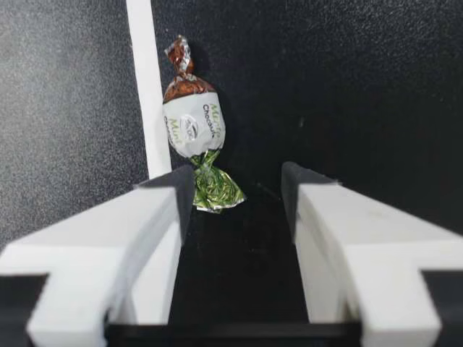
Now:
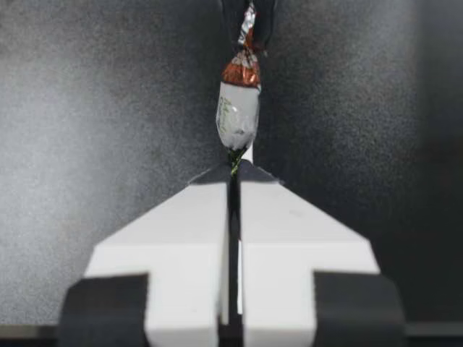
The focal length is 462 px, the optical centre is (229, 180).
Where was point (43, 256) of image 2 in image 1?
out of view
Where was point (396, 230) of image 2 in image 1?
[440, 84]
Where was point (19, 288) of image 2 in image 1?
out of view
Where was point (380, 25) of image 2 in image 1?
out of view
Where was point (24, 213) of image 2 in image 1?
out of view
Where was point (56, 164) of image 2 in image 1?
out of view
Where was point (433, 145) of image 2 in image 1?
out of view
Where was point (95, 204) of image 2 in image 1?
out of view
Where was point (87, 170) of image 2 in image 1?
out of view
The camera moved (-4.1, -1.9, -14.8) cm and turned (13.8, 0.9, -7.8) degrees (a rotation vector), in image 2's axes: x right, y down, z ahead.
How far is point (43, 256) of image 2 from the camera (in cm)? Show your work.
Same point in image 1: out of view, so can't triangulate
Estimated depth ≈ 31.9 cm
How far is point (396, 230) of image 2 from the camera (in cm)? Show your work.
Same point in image 1: (440, 84)
Lens distortion: small
With the camera's turn undone = (440, 84) rotated by (-13.8, -0.9, 7.8) degrees = (432, 225)
Disparity in x = 432 - 396 = 36 px
Pixels from centre = 432 - 229 = 203 px
Depth = (focal length * move right - pixels from centre * move ahead) / disparity = (462 * (-4.1) - 203 * (-14.8)) / 36 = (-1894.2 - (-3004.4)) / 36 = 1110.2 / 36 = 30.8 cm
